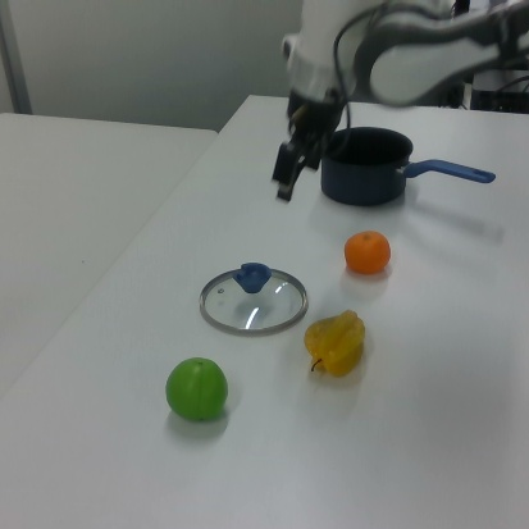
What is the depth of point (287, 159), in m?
1.043
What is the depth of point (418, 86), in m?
0.855
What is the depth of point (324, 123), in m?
1.028
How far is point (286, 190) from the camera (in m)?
1.094
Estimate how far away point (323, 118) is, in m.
1.021
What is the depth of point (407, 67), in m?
0.841
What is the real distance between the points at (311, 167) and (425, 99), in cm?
31.0
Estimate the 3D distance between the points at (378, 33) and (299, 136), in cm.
21.7
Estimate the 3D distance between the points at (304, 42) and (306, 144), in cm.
14.2
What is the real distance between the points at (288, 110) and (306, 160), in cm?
7.2
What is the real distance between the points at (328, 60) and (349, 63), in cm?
2.7
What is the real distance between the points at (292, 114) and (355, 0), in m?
0.181
